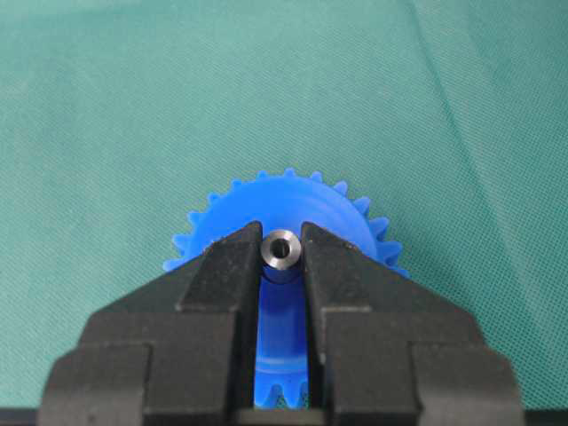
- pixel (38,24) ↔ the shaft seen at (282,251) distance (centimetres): 19.5
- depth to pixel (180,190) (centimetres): 23.1
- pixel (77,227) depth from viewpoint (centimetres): 22.6
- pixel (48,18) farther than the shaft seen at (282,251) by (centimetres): 12.4
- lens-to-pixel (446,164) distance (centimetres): 22.8
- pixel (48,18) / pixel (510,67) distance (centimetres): 21.1
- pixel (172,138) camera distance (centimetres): 24.1
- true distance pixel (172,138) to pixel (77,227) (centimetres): 5.3
